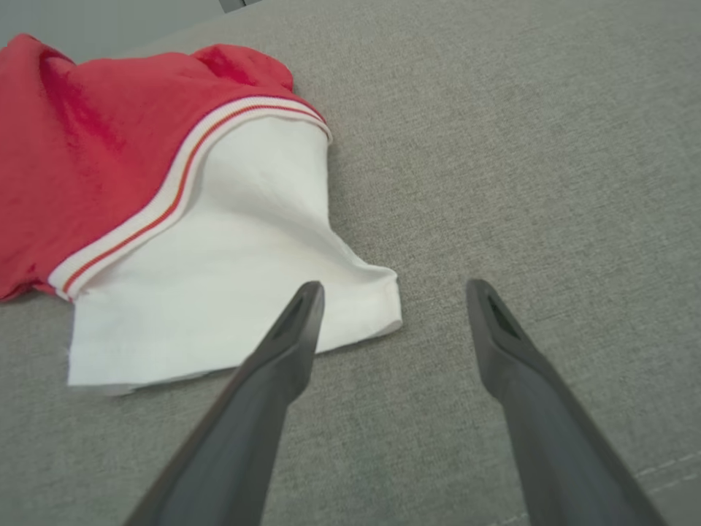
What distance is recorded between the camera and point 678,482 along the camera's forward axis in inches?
3.84

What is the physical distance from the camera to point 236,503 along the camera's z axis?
56 millimetres

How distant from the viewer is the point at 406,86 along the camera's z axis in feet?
0.626

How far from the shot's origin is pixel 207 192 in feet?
0.539

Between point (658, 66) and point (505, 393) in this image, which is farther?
point (658, 66)

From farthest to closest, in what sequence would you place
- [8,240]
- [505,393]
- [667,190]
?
[8,240] > [667,190] > [505,393]

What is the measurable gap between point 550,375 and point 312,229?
0.091 meters

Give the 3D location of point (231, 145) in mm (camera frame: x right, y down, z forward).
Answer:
(-49, -48, 152)

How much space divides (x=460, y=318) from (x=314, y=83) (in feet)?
0.541

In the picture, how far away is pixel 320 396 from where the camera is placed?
0.127 metres

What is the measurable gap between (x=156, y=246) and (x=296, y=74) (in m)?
0.135

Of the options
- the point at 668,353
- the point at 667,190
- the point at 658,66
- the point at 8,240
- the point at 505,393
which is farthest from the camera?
the point at 8,240

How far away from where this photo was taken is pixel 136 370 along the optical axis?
137 mm

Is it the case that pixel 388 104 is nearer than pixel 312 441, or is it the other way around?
pixel 312 441

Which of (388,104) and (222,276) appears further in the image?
(388,104)

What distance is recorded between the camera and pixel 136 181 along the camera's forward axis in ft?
0.593

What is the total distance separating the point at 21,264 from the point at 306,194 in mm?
145

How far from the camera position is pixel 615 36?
174mm

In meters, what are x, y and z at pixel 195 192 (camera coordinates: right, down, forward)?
(-0.069, -0.032, 0.167)

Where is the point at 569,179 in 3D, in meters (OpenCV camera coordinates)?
(0.089, -0.034, 0.138)

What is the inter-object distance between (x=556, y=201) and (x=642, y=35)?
0.124 meters

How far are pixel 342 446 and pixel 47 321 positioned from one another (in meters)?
0.149

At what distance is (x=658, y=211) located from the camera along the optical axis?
12.3cm
